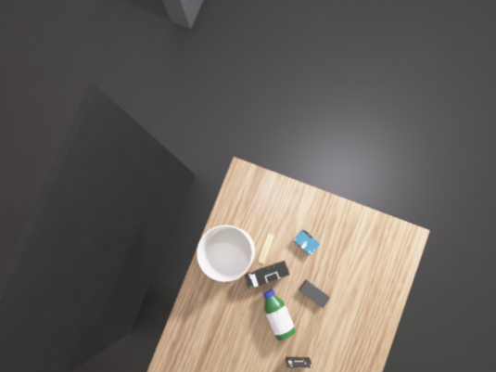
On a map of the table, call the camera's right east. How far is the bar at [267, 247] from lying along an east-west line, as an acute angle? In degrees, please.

69°

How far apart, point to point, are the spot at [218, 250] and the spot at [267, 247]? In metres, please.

0.13 meters

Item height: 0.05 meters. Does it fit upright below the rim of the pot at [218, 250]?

yes

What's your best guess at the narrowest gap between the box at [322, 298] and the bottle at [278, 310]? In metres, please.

0.05 meters

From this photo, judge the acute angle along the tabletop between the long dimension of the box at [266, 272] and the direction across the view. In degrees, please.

18°

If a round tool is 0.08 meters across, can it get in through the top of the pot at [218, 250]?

yes

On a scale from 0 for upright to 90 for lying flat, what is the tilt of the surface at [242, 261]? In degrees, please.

90°

